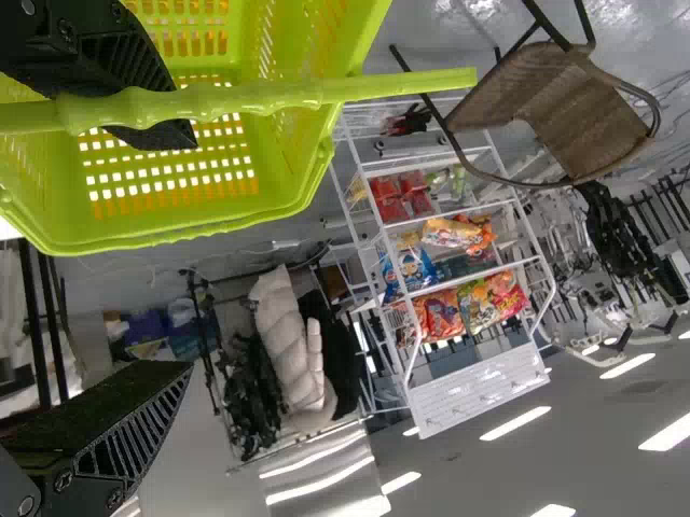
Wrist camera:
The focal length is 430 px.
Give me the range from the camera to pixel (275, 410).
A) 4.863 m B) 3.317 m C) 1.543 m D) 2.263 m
B)

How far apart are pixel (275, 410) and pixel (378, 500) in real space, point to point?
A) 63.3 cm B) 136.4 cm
B)

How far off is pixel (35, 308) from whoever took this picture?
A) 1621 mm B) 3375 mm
A)

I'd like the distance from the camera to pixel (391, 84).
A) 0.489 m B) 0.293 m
B)

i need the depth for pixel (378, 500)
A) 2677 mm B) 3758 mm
B)

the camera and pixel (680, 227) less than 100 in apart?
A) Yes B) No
B)

